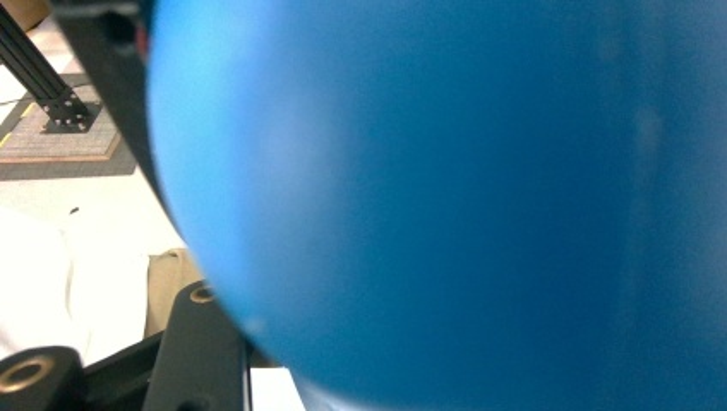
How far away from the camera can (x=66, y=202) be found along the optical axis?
1.32 metres

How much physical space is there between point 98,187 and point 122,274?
1213mm

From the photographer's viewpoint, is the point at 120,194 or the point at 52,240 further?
the point at 120,194

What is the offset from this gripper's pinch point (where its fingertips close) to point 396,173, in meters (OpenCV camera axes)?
(-0.005, -0.010, -0.066)

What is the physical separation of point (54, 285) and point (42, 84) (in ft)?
5.10

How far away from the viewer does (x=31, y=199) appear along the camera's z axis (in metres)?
1.34

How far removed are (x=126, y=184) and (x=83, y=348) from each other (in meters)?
1.25

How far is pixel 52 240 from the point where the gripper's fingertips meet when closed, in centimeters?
45.9

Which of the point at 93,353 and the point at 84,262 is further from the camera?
the point at 84,262

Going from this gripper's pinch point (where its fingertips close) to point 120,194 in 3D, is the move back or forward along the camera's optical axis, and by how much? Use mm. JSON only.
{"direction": "forward", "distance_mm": 1226}

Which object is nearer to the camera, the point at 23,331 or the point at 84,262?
the point at 23,331

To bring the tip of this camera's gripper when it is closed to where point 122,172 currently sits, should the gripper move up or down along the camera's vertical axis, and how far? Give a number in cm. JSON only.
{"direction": "up", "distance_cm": 13.2}

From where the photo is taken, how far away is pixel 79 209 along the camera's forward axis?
1.30 meters

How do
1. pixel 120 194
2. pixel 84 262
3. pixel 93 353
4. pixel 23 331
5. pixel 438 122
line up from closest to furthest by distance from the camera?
pixel 438 122
pixel 23 331
pixel 93 353
pixel 84 262
pixel 120 194

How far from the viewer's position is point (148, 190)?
1.34 m

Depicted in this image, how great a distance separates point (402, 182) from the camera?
4.7 centimetres

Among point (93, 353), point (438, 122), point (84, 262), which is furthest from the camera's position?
point (84, 262)

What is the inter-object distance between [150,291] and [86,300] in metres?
0.05

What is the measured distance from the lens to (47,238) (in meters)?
0.40

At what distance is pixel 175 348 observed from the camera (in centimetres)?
7.1

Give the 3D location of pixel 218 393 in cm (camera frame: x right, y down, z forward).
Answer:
(-2.4, 3.1, 6.1)

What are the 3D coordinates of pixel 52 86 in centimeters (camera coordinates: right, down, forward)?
(-122.9, -47.0, 146.3)

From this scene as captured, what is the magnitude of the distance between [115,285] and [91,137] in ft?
4.85

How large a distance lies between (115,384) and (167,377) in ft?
0.06

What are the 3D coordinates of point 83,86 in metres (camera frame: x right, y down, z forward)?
(-1.346, -0.571, 1.777)

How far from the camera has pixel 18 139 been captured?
5.050ft

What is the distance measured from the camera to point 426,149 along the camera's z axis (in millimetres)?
45
